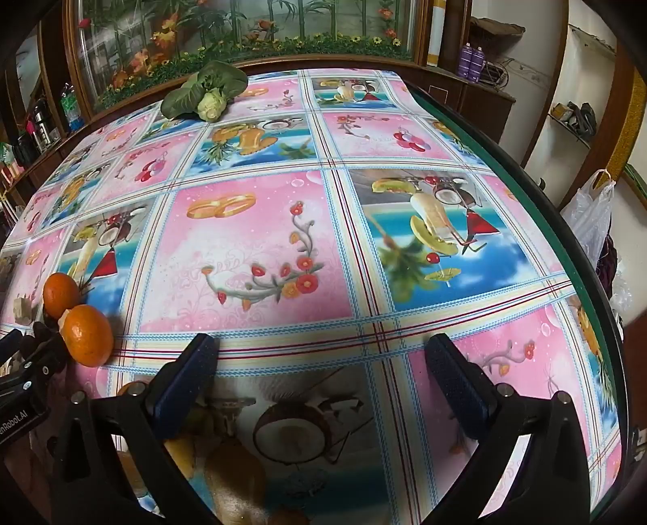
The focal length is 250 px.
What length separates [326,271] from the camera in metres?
0.139

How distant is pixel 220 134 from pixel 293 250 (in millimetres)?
210

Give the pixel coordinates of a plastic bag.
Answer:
(590, 213)

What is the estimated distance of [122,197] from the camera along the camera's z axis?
18.9 cm

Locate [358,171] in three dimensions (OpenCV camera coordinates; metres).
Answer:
(0.031, -0.079, 0.196)

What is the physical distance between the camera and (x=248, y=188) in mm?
182

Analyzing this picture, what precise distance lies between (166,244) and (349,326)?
13.3cm

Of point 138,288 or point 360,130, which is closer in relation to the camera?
point 138,288

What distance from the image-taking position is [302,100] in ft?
1.048

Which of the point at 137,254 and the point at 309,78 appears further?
the point at 309,78

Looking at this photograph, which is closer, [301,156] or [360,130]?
[301,156]

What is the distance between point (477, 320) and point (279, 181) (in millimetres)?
170

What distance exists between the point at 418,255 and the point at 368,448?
112mm

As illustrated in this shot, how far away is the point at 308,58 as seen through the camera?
0.820 meters

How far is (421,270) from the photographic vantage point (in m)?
0.139

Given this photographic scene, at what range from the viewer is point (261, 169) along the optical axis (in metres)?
0.198

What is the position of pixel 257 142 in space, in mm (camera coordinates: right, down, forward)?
(-66, -130, 232)

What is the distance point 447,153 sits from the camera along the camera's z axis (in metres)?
0.230
